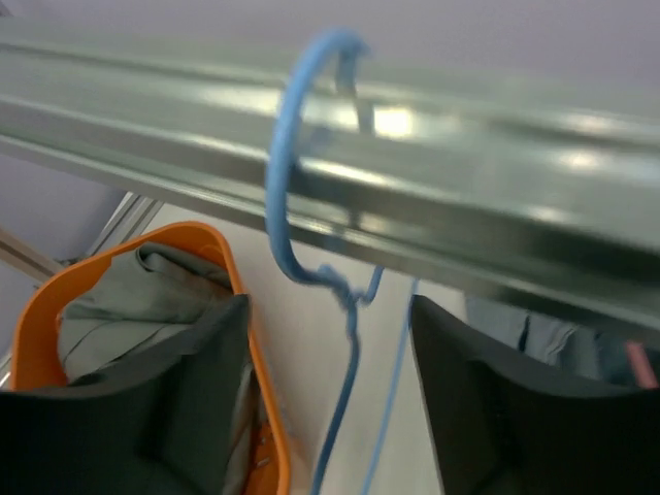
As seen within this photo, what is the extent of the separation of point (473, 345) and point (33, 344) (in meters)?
0.565

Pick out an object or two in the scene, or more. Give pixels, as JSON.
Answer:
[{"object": "blue hanger", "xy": [276, 197]}, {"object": "rail", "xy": [464, 175]}]

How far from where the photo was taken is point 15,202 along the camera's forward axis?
633 millimetres

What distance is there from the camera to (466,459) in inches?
3.59

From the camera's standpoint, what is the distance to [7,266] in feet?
1.977

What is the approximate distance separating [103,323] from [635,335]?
0.541 metres

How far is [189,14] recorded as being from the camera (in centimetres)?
49.1

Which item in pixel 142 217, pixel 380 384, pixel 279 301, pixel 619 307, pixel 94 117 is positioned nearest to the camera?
pixel 619 307

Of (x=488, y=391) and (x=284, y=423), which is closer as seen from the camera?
(x=488, y=391)

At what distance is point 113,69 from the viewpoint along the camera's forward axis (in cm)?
10.0

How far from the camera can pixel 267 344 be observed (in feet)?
1.914

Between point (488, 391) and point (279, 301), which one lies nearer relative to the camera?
point (488, 391)

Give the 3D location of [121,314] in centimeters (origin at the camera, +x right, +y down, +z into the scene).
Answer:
(-26.1, 7.6, 49.2)

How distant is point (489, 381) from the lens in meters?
0.077

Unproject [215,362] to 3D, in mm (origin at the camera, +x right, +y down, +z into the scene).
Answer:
(-32, 29, 107)

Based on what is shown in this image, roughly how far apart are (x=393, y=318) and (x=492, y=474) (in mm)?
510

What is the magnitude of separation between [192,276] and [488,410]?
50.0 cm

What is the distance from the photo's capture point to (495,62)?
438mm
